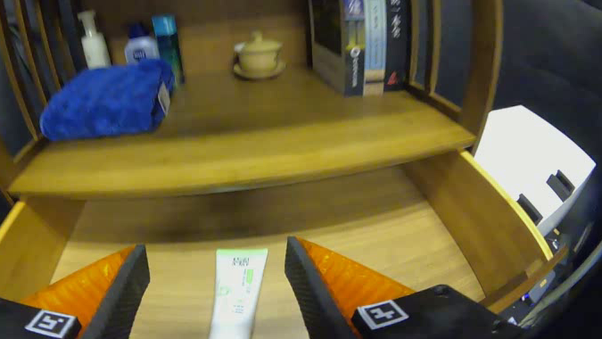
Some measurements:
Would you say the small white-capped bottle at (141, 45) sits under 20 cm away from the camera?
no

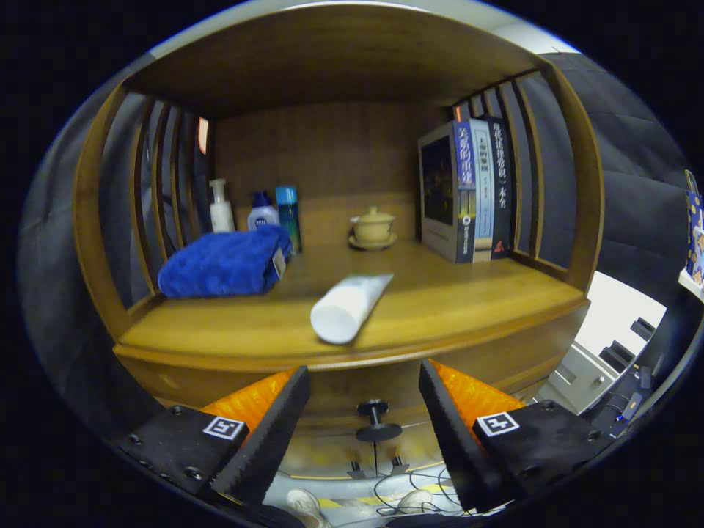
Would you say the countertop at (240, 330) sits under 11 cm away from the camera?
no

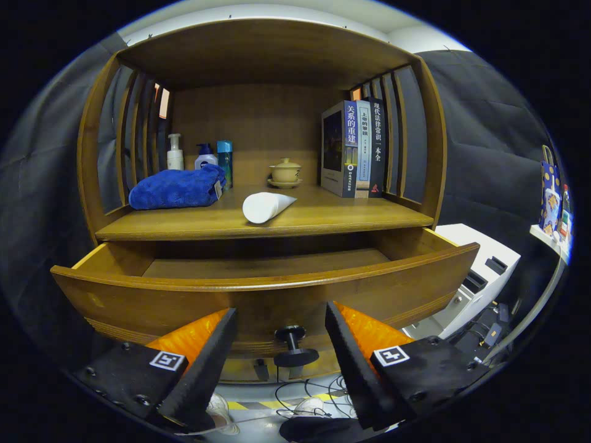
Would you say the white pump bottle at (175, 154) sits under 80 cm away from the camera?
yes

